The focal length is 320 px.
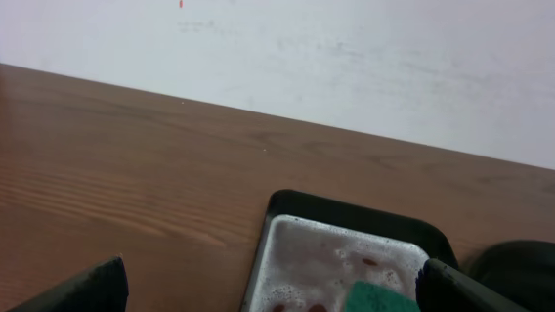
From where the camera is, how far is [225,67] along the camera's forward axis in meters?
0.561

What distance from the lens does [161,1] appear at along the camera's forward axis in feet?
1.678

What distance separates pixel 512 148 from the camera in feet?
2.075

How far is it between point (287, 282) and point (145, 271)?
12.4cm

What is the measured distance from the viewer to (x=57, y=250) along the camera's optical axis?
0.270 m

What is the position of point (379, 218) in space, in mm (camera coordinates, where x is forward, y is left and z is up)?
(336, -108, -66)

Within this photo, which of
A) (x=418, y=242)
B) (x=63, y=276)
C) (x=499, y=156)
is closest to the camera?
(x=63, y=276)

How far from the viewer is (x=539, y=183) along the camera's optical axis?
1.863 ft

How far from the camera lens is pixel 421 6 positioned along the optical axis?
1.668 feet

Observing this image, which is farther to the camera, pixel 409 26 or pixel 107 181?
pixel 409 26

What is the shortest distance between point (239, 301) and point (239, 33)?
42.4 centimetres

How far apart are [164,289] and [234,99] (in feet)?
1.297

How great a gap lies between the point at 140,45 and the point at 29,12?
0.191 metres

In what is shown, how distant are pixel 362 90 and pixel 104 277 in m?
0.553

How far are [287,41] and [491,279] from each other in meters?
0.435

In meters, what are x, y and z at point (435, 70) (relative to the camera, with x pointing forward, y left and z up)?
(0.559, -0.276, 0.148)

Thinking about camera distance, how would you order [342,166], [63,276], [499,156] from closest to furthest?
1. [63,276]
2. [342,166]
3. [499,156]

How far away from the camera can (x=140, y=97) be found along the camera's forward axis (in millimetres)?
568

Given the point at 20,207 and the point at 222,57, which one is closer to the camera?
the point at 20,207

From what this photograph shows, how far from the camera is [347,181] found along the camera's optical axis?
455mm

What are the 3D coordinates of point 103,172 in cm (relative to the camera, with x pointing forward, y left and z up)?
(37.2, 20.7, -2.0)

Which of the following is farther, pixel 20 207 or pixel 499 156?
pixel 499 156

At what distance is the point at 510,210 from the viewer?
0.470 m
